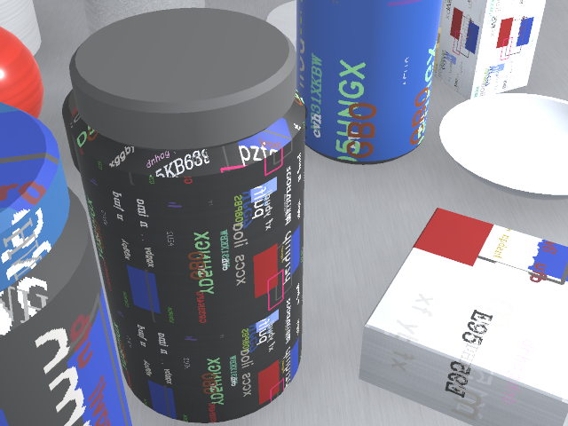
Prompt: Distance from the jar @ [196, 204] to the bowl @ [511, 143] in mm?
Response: About 259 mm

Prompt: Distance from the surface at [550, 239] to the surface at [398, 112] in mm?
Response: About 98 mm

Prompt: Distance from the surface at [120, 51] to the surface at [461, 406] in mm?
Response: About 169 mm

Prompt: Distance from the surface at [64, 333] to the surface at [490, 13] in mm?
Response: About 349 mm

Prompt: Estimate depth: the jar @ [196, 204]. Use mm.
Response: About 202 mm

